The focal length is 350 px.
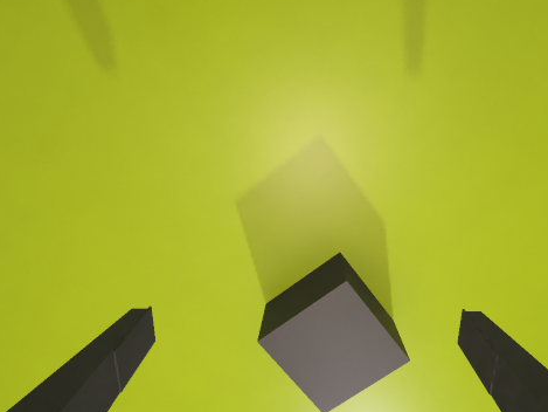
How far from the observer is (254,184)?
0.549 ft

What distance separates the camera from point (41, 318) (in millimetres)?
196

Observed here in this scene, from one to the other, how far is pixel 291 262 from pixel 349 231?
0.033m

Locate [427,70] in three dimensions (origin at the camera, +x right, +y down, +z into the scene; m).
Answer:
(0.067, -0.059, 0.147)

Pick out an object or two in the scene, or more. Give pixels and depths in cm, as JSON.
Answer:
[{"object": "block", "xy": [331, 335], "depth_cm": 14.8}]

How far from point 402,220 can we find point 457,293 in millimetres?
49

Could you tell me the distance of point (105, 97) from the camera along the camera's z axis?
0.164m

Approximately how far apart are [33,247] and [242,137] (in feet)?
0.382

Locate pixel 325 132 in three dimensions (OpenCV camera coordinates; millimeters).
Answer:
(24, -33, 158)

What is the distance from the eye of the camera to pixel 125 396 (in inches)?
8.03

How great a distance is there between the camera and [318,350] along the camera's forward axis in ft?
0.492

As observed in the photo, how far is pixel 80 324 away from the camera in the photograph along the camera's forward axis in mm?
195

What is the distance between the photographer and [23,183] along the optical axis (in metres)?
0.178

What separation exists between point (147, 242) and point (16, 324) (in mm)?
85

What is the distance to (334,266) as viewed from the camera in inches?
6.35
